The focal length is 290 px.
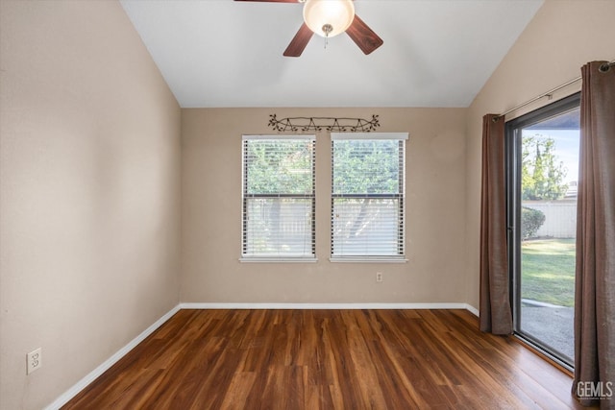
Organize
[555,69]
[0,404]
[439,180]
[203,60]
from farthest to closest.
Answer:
[439,180]
[203,60]
[555,69]
[0,404]

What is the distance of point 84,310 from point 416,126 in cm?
383

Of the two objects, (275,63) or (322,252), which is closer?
(275,63)

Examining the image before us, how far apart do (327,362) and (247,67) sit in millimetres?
2995

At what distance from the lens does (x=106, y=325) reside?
2.30 m

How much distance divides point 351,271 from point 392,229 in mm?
748

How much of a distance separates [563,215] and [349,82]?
7.92 feet

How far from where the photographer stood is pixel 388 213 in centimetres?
367

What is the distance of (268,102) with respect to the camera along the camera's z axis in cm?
358

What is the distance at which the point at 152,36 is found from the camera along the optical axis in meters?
2.75

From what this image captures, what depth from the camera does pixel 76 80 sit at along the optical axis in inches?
78.7

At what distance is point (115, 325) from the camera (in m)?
2.41

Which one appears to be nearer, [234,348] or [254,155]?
[234,348]

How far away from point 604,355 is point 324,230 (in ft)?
8.40

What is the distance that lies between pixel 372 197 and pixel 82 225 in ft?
9.64

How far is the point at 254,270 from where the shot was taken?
366cm

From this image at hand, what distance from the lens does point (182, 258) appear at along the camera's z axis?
144 inches

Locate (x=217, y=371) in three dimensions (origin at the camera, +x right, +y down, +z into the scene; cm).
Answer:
(-70, 130, 223)

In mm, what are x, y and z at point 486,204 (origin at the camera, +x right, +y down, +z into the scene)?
(1849, -10, 2955)

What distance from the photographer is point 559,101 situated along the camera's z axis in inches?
92.7

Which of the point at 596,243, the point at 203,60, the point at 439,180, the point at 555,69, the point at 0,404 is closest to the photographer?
the point at 0,404

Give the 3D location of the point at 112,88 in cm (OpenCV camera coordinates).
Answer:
(-161, -96, 238)

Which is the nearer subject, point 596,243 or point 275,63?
point 596,243
